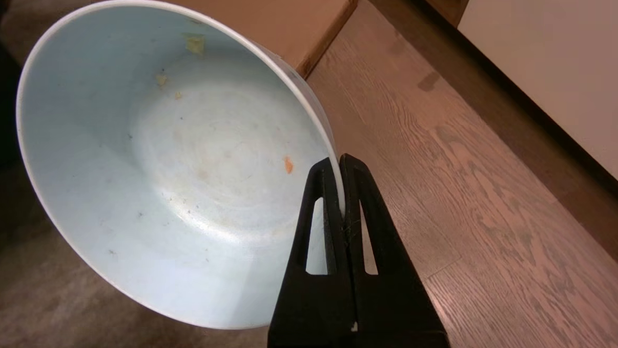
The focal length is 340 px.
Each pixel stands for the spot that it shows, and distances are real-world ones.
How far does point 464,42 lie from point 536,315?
77.4 centimetres

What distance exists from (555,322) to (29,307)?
3.637 feet

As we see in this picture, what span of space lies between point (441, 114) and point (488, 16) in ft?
0.83

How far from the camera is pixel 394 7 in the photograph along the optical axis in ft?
3.61

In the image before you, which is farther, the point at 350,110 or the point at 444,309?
the point at 350,110

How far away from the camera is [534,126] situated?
0.89 m

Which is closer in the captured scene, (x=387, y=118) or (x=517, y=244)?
(x=517, y=244)

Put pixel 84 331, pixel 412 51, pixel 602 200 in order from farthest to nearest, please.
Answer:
pixel 412 51, pixel 602 200, pixel 84 331

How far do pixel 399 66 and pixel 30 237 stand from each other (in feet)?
3.43

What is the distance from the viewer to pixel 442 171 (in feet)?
2.75

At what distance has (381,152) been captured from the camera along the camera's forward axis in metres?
0.87

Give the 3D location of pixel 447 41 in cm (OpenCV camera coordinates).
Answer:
(42.3, -40.3, 102.9)

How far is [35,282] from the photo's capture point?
28.66 inches

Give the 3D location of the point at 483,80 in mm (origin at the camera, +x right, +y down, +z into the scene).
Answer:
(496, -266, 960)

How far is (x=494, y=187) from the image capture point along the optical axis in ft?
2.68

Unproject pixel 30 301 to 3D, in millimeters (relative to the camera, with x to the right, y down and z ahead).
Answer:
(-596, 273, 710)

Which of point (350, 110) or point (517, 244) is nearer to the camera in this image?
point (517, 244)

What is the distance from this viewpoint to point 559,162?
2.777 feet

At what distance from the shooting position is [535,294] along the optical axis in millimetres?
710

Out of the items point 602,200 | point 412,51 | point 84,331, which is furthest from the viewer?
point 412,51

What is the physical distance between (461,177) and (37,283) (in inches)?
39.62

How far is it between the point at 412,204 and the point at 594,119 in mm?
415

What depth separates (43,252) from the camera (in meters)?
0.76
